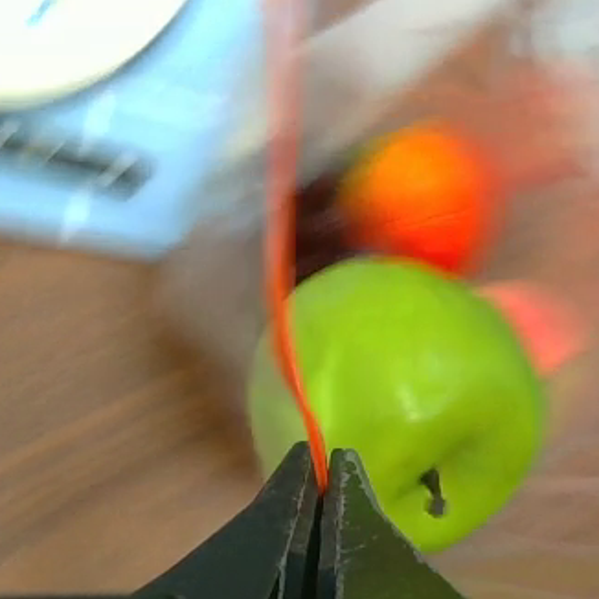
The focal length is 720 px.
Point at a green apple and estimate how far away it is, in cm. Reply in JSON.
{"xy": [421, 379], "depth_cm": 17.2}
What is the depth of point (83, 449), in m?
0.30
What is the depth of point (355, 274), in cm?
19.2
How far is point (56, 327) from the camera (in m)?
0.30
